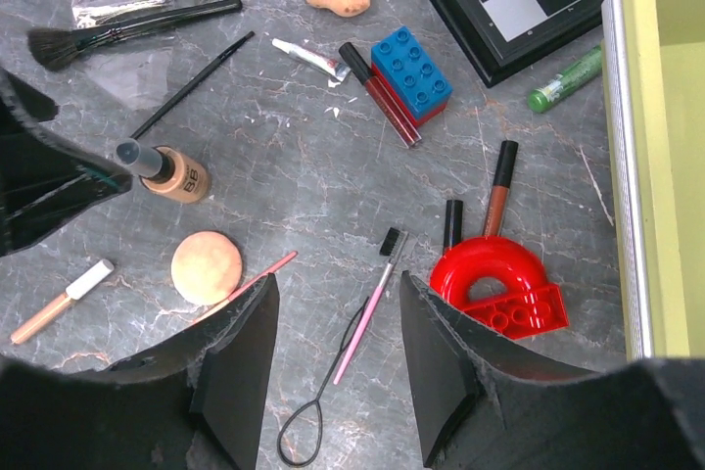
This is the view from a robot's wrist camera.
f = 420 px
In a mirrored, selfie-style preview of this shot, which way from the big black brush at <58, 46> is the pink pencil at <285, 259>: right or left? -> left
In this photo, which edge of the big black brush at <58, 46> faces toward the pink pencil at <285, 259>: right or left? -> right
